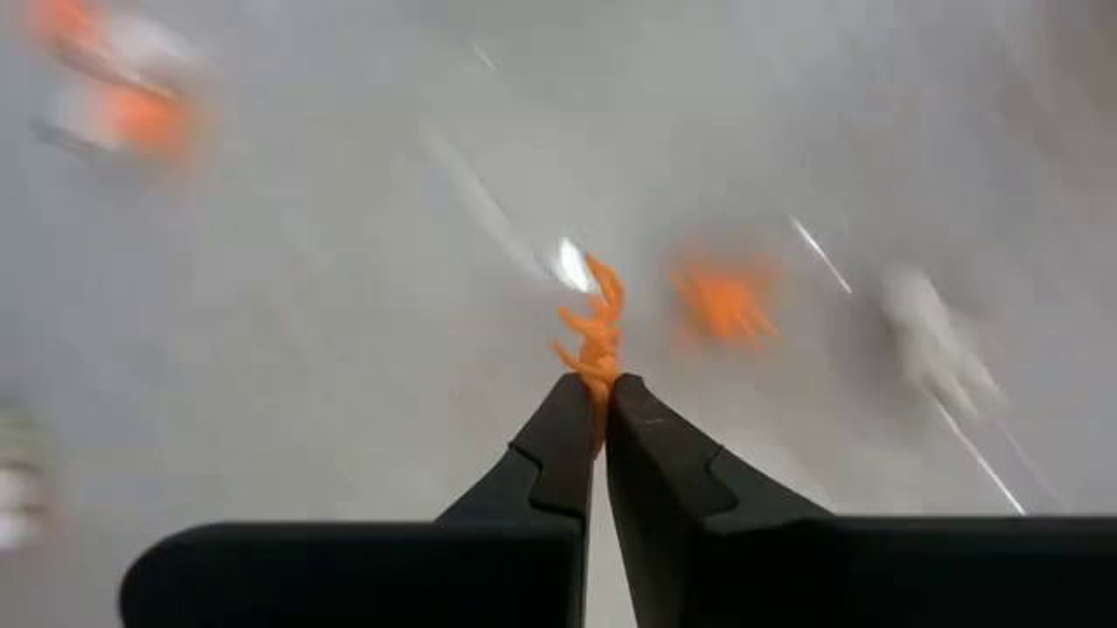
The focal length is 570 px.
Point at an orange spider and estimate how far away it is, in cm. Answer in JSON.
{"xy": [726, 293], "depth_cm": 14.5}
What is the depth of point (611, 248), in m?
0.152
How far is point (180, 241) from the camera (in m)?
0.186
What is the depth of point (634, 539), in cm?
8.4
